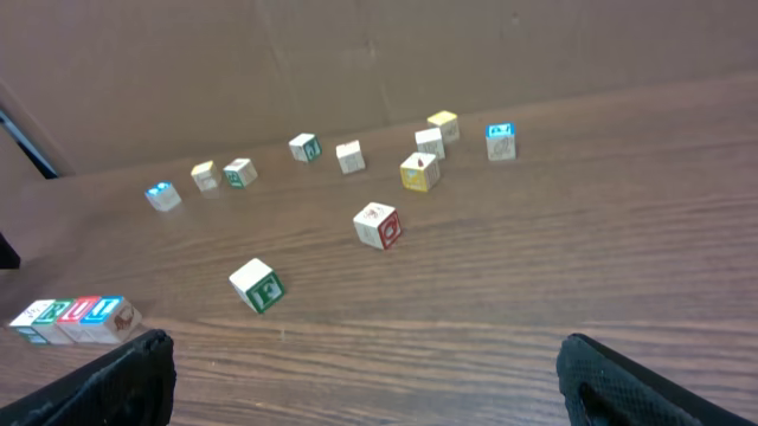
1. Check whether the pale cube located at (256, 283) measures more than 3 inches from side to side. Yes or no?
no
